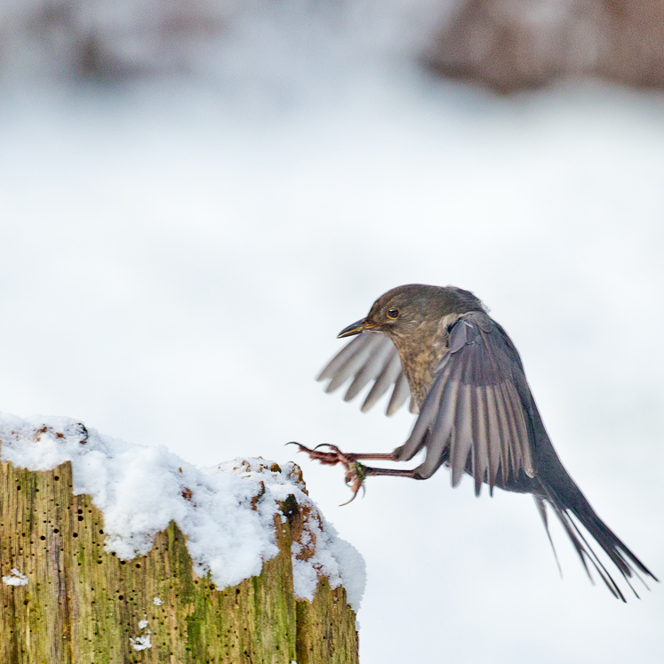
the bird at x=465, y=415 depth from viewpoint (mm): 534
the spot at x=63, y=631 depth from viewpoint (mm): 331
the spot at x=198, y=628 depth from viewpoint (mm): 335
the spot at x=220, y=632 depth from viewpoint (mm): 336
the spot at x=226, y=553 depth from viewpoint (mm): 339
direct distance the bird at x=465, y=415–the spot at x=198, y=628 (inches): 9.6
